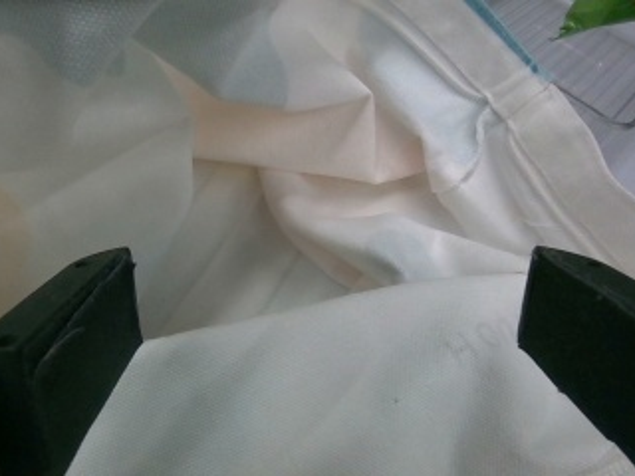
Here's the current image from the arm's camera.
Operator: Where along the depth axis is the tray at pixel 608,76, counting from the camera? Measure in m.
Robot: 0.364 metres
Operator: How far into the scene is the point at 114,141, counting from the camera? Measure in m.
Robot: 0.171 metres
Operator: Is the point at 231,296 more distant from the camera than 0.4 metres? (Y/N)
Robot: N
Operator: Depth to the point at 324,409, please. Measure in m.
Robot: 0.123 metres
Operator: does the point at 92,326 exceed 0.04 metres in distance from the camera
(Y/N)
Robot: Y
